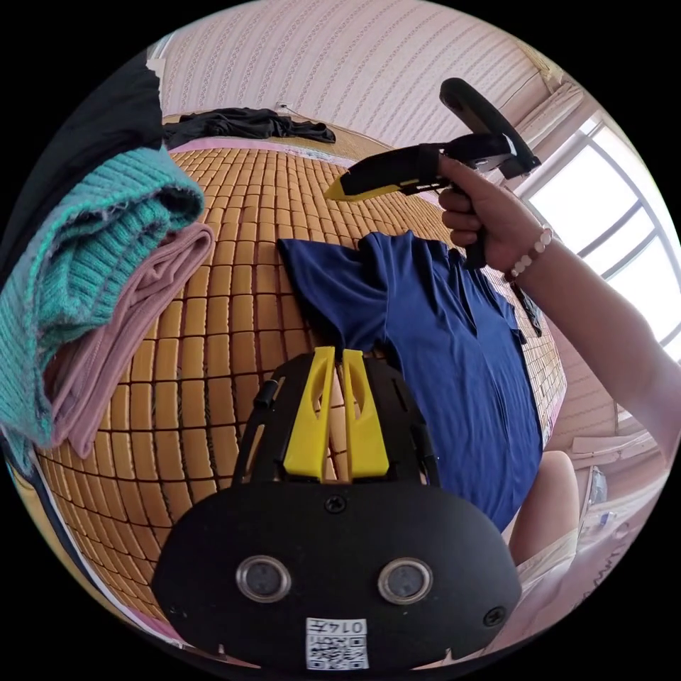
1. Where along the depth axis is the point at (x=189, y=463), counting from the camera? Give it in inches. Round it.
~5in
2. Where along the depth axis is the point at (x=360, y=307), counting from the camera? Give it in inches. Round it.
~10in
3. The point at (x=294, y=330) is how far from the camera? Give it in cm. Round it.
~21cm
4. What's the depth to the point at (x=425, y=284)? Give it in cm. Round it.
~34cm
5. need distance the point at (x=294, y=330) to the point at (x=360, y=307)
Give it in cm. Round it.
~9cm
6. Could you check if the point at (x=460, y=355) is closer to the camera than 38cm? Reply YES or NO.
YES
